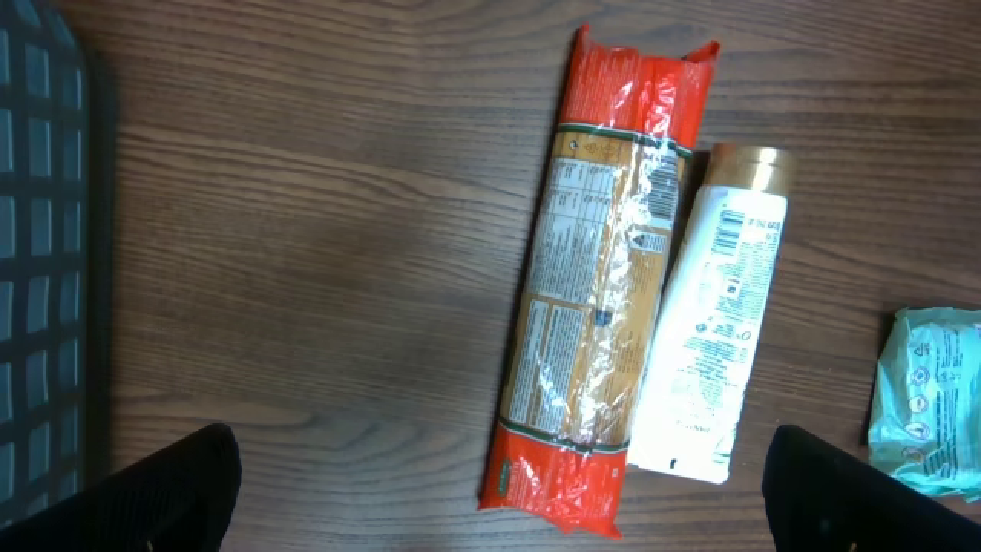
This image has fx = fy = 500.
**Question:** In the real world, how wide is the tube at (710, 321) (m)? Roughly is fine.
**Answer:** Roughly 0.06 m.

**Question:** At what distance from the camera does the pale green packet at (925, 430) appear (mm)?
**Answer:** Estimated at 320 mm.

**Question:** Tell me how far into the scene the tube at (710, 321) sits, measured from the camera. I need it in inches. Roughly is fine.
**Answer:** It's roughly 12 in from the lens.

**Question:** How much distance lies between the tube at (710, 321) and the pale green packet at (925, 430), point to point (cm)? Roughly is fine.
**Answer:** Around 17 cm.

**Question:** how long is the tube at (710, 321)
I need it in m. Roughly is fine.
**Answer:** It comes to about 0.21 m.

